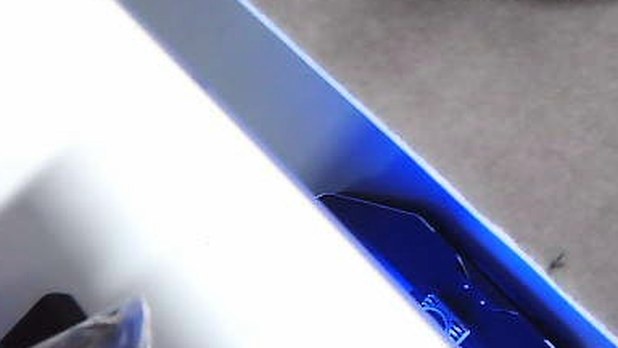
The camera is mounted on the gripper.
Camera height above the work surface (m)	0.329
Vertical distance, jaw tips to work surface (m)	0.198
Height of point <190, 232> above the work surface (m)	0.000
